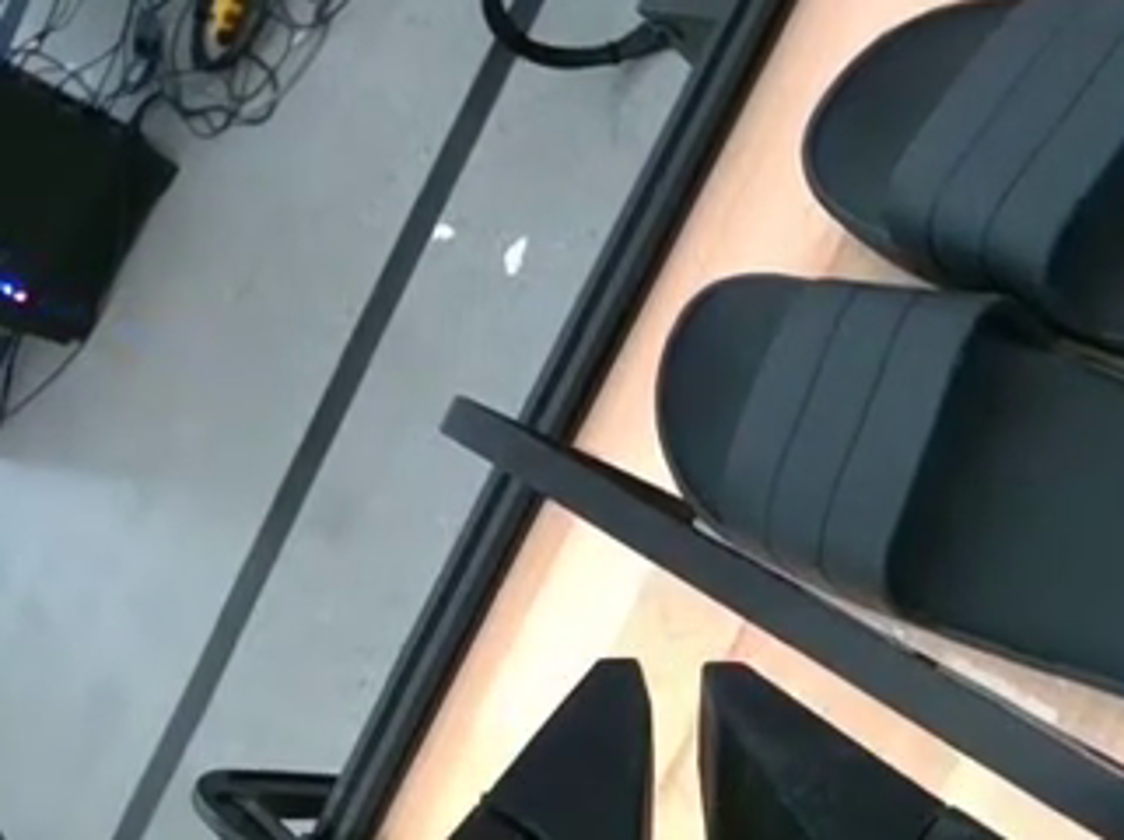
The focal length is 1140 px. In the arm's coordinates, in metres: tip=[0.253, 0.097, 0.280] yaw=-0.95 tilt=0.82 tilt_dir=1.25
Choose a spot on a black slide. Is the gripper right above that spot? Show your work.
Black slide: at (1094, 152)
Spot straight below the gripper: (970, 760)
Offset right in the image ≈ 0.031 m
Offset up in the image ≈ 0.152 m
Image right, in the arm's axes = (cos(yaw), sin(yaw)) = (cos(-0.95), sin(-0.95)) = (0.582, -0.813)
Image up, in the arm's axes = (-sin(yaw), cos(yaw)) = (0.813, 0.582)
Move = offset right × image right + offset up × image up = 0.031 × (0.582, -0.813) + 0.152 × (0.813, 0.582) = (0.142, 0.063) m
Goal = tip + move = (0.253, 0.097) + (0.142, 0.063) = (0.395, 0.160) m
Length of the move = √(0.142² + 0.063²) = 0.155 m
Lined up (within 0.02 m)? 0.155 ≥ 0.02, so no
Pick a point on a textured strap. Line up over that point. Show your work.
Textured strap: at (1062, 85)
Spot straight below the gripper: (970, 760)
Offset right in the image ≈ 0.026 m
Offset up in the image ≈ 0.178 m
Image right, in the arm's axes = (cos(yaw), sin(yaw)) = (cos(-0.95), sin(-0.95)) = (0.582, -0.813)
Image up, in the arm's axes = (-sin(yaw), cos(yaw)) = (0.813, 0.582)
Move = offset right × image right + offset up × image up = 0.026 × (0.582, -0.813) + 0.178 × (0.813, 0.582) = (0.160, 0.082) m
Goal = tip + move = (0.253, 0.097) + (0.160, 0.082) = (0.413, 0.179) m
Length of the move = √(0.160² + 0.082²) = 0.180 m
Lined up before moving (within 0.02 m)? 0.180 ≥ 0.02, so no
